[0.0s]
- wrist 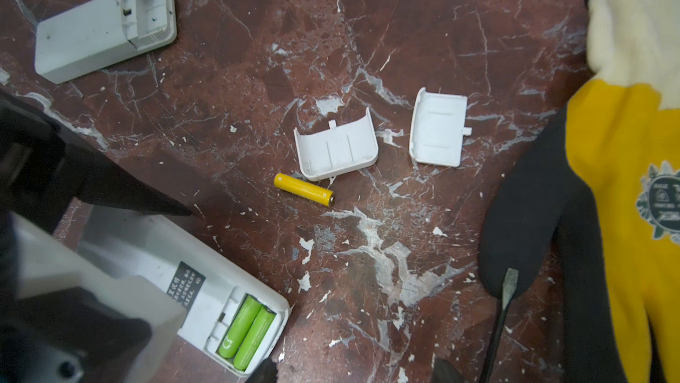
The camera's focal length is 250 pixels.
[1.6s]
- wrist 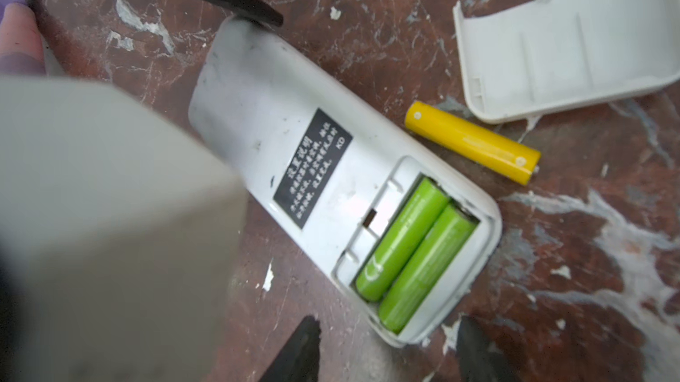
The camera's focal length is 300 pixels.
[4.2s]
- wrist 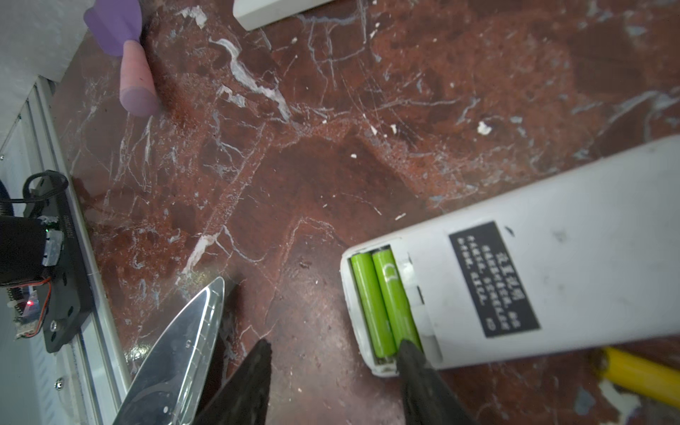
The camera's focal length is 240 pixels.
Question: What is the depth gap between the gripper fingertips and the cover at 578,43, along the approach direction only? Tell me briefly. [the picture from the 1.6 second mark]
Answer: About 3.3 centimeters.

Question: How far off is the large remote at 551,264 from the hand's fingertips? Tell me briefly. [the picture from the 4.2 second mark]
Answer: The fingertips are 8.6 centimeters from the large remote at 551,264.

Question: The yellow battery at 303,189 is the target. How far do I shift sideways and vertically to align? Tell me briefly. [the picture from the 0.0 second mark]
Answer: Shift 3.1 centimeters to the left and 3.0 centimeters up.

